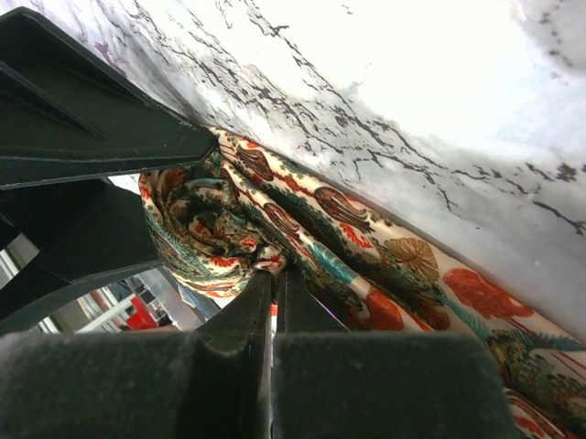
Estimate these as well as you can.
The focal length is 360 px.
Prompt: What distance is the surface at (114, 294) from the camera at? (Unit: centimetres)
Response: 211.0 centimeters

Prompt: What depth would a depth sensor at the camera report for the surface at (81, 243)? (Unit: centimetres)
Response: 18.0 centimeters

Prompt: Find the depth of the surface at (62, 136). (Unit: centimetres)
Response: 11.3 centimeters

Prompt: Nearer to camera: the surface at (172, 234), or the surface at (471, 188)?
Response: The surface at (471, 188)

